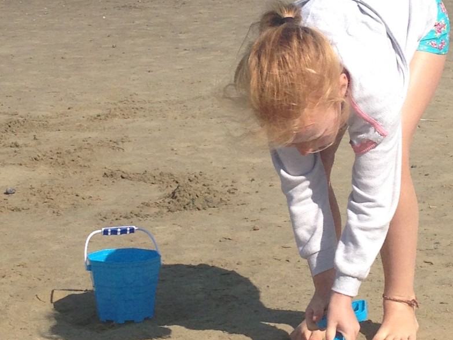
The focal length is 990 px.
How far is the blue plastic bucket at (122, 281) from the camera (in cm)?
345.5
